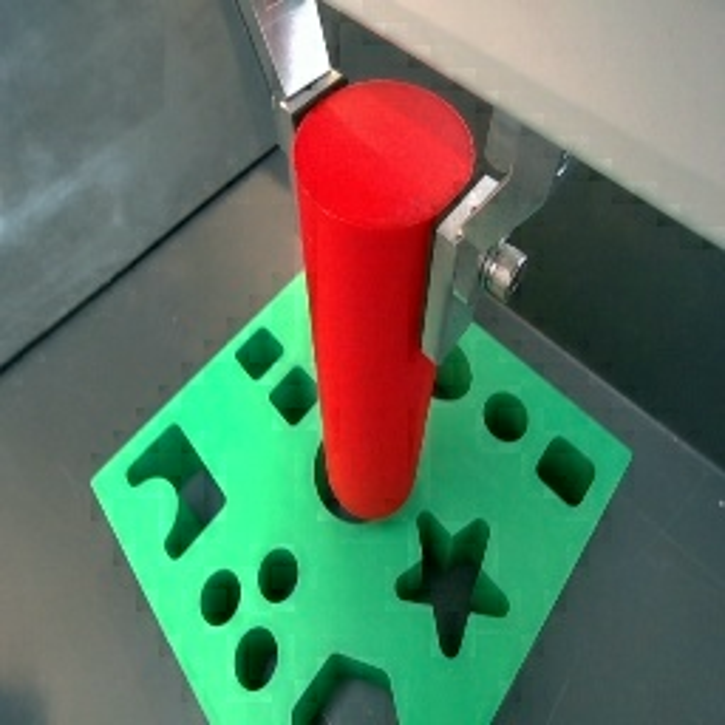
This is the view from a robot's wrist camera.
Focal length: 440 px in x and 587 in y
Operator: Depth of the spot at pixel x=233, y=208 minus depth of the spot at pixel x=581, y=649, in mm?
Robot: 209 millimeters.
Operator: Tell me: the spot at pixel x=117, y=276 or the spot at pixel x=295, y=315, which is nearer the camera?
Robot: The spot at pixel x=295, y=315.
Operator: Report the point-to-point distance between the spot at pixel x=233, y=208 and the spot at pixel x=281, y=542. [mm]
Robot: 304 millimeters.
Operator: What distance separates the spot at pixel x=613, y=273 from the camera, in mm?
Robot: 290 millimeters.
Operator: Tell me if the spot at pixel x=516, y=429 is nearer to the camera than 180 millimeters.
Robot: No.
